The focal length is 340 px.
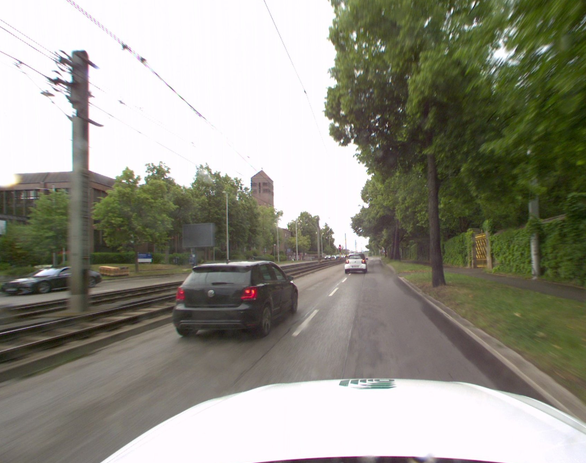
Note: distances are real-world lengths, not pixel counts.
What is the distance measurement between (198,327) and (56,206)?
2746 centimetres

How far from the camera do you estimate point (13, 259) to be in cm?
3528

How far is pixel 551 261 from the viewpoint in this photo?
38.4 ft

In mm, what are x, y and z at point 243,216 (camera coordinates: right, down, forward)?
(-7639, -2444, 61019)

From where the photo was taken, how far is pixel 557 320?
198 inches

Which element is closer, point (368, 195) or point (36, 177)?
point (368, 195)

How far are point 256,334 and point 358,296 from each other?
21.7 feet

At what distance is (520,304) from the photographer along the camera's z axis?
6.30 metres

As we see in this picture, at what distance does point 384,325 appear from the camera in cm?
679

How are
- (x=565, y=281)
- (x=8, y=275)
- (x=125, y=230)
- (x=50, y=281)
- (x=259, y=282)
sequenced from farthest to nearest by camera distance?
1. (x=125, y=230)
2. (x=8, y=275)
3. (x=50, y=281)
4. (x=565, y=281)
5. (x=259, y=282)

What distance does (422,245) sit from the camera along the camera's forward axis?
44978 mm

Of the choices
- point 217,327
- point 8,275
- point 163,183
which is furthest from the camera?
point 163,183

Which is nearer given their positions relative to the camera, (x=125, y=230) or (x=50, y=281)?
(x=50, y=281)

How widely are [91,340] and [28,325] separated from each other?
12.1 ft

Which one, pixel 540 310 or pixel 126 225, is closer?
pixel 540 310

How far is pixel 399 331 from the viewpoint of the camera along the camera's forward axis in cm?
619

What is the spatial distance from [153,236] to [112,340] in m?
29.6

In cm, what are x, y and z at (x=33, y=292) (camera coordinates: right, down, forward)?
(-1393, 345, 2203)

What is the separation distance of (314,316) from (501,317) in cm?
416

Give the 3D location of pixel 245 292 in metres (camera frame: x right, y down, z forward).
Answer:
(-0.71, 0.98, 5.69)

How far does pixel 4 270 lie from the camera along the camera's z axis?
113 feet

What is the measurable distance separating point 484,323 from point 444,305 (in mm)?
2791

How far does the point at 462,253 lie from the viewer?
24158mm
